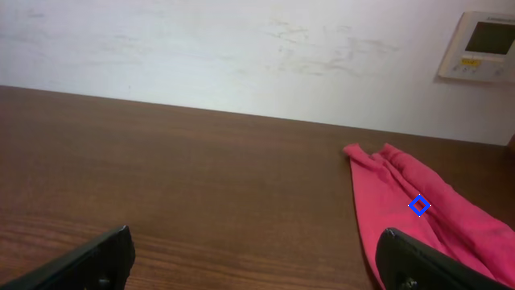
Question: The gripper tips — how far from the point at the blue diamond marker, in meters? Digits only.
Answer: 0.371

